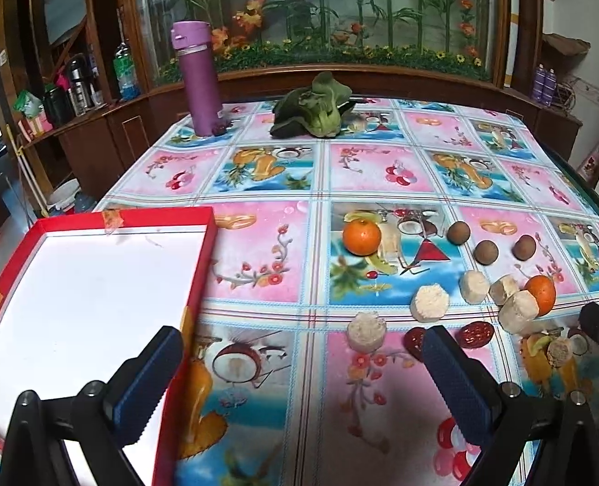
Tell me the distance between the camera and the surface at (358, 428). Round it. 13 cm.
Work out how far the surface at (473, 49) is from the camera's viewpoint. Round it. 94 cm.
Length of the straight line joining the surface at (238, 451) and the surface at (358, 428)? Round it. 7 cm.
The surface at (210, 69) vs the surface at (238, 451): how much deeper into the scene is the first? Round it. 26 cm.
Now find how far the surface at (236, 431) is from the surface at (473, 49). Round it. 160 cm.
